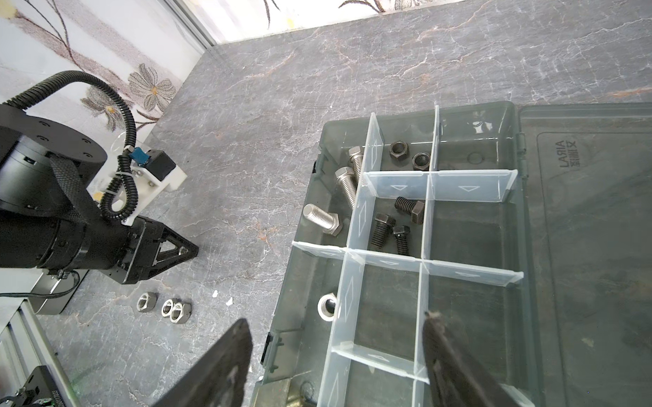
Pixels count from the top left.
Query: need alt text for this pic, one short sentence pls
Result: A robot arm beside an open compartment case of nuts and bolts on a table.
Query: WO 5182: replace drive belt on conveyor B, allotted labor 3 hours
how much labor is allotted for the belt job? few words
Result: 3 hours
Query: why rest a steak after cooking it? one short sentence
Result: Resting helps the meat hold onto its juices when you cut it.
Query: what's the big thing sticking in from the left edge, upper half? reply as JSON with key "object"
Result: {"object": "black robot arm with a gripper"}
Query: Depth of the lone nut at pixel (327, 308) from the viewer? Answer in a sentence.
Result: The z-distance from the camera to the lone nut at pixel (327, 308) is 247 millimetres.
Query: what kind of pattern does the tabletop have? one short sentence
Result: It has a grey marble-like pattern with thin veins.
